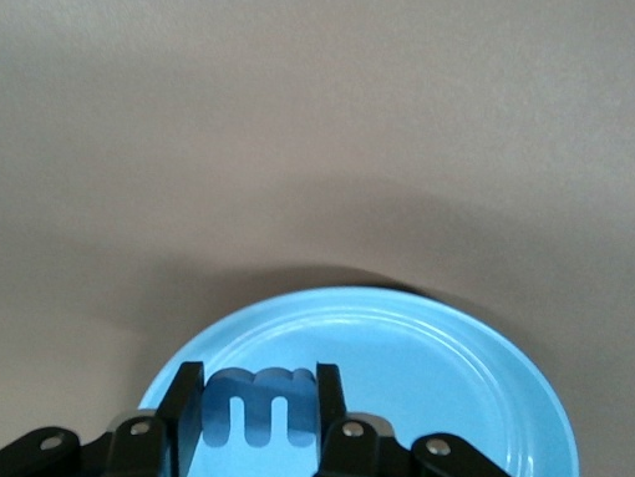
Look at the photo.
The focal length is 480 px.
the surface at (171, 56) or the surface at (16, 335) nearer to camera
Answer: The surface at (171, 56).
